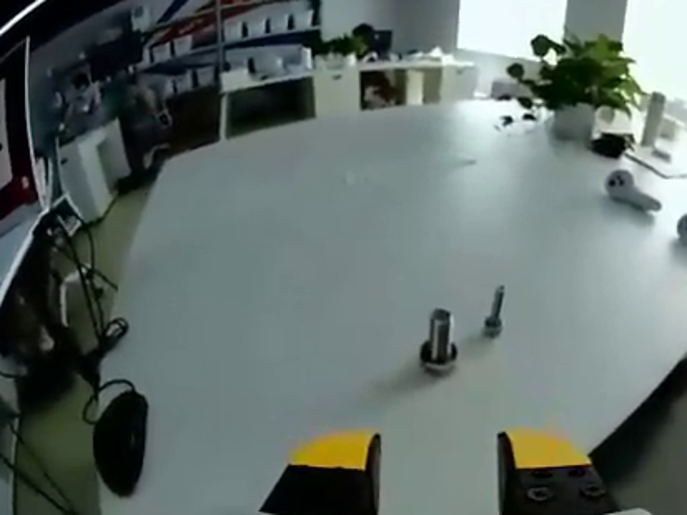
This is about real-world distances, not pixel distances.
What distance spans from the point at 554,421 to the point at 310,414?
21.7cm

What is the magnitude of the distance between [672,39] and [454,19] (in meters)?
2.863

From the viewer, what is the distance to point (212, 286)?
461 mm

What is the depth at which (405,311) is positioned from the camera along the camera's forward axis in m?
0.378

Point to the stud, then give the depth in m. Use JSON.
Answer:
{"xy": [439, 336], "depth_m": 0.281}

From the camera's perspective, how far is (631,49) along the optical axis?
165.1 centimetres

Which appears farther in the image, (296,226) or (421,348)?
(296,226)

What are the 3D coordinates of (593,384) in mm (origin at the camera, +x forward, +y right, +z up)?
(255, 230, -122)

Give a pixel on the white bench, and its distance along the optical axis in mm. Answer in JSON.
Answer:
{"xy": [328, 240], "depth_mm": 512}

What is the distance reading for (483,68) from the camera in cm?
342.1

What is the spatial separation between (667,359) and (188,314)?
57.4cm

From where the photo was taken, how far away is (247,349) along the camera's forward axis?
364 mm

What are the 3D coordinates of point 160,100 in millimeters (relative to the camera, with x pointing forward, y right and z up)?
(3808, -2491, 1991)

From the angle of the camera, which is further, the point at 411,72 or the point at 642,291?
the point at 411,72

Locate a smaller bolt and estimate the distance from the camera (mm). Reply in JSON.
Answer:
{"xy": [494, 311], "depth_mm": 324}

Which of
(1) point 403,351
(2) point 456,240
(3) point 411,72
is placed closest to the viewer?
(1) point 403,351

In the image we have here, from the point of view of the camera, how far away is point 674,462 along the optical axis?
0.161 m

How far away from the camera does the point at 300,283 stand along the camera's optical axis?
44.0cm

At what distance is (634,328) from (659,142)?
119.5cm

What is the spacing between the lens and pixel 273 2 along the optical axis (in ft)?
13.463
